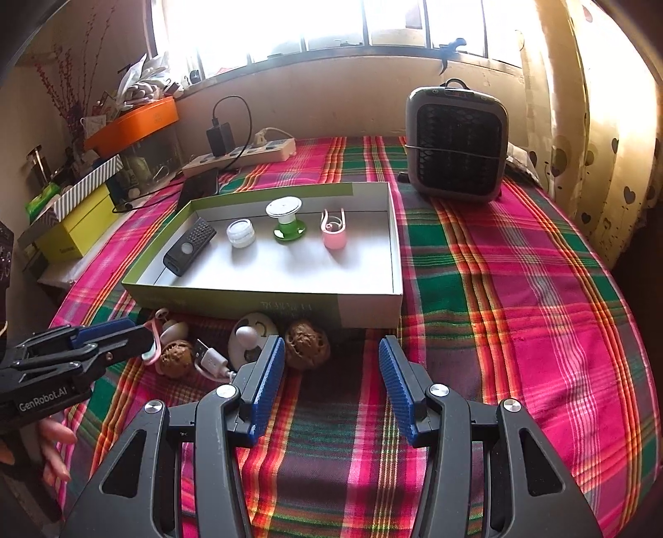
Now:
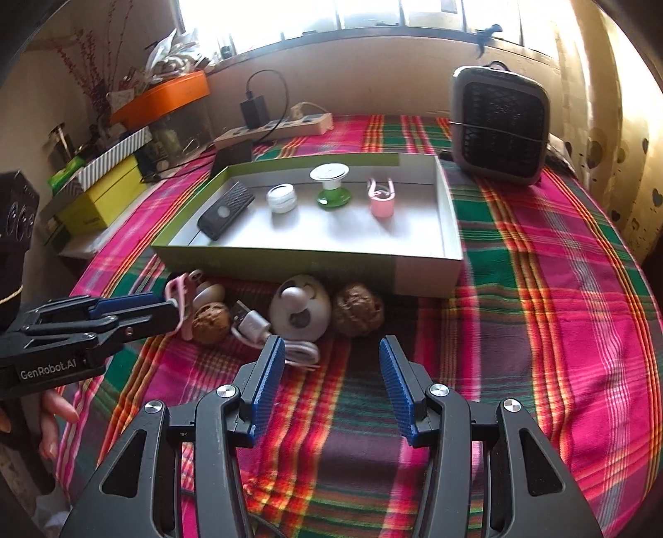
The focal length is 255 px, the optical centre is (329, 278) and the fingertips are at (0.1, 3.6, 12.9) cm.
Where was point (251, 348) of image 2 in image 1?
[212, 381]
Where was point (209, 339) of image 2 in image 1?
[176, 373]
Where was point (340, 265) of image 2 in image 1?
[288, 304]
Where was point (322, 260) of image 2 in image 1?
[271, 299]
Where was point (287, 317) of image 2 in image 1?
[242, 353]
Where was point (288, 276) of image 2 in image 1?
[243, 314]
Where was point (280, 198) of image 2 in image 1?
[239, 234]
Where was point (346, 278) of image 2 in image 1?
[296, 315]
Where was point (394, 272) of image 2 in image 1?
[338, 309]
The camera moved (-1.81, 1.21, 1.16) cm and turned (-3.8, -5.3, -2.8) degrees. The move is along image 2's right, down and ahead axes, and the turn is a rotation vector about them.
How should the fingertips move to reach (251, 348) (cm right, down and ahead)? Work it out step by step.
Match in image 1: (212, 381)
Lens distortion: too large to triangulate
Estimated depth: about 14.9 cm
Right of the camera: about -4.9 cm
Down from the camera: about 4.4 cm
From the fingertips = (right, down, depth) - fingertips = (-4.9, 4.4, 14.9) - (0.1, 3.6, 12.9) = (-5.0, 0.8, 2.0) cm
Between the fingers? no
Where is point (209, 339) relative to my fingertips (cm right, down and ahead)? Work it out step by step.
Match in image 1: (176, 373)
Lens distortion: too large to triangulate
Estimated depth: about 14.3 cm
Right of the camera: about -7.4 cm
Down from the camera: about 3.8 cm
From the fingertips = (right, down, depth) - fingertips = (-7.4, 3.8, 14.3) - (0.1, 3.6, 12.9) = (-7.5, 0.2, 1.4) cm
Between the fingers? no
